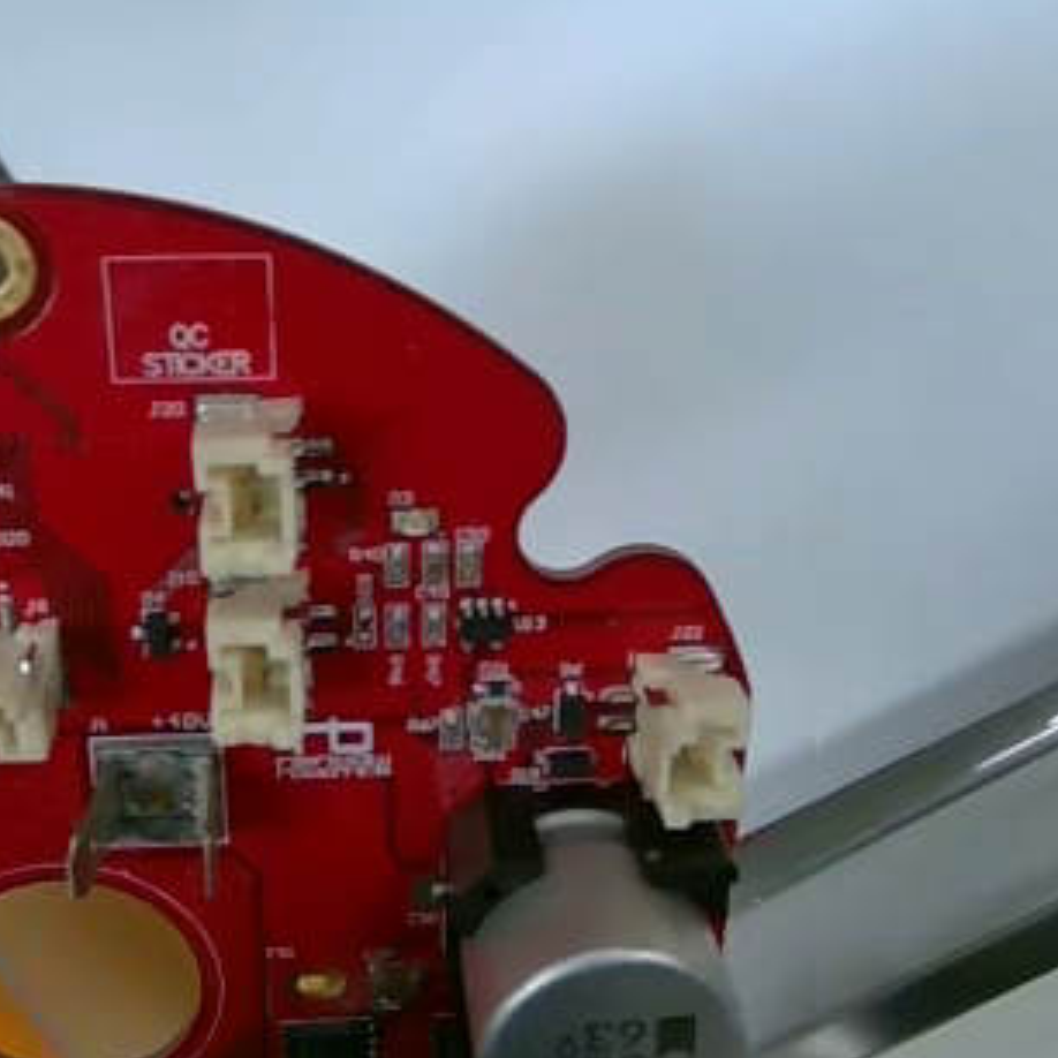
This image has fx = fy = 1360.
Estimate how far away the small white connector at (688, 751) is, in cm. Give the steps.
Physical size ≈ 1.1 cm
Edge pixels: (685, 828), (692, 662)
Apparent size = √((692 - 685)² + (828 - 662)²) = 166 px
Distance = focal length × physical size / apparent size = 1360 × 1.1 / 166 = 9.0 cm
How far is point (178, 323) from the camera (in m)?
0.084
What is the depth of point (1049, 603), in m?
0.213
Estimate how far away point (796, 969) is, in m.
0.210
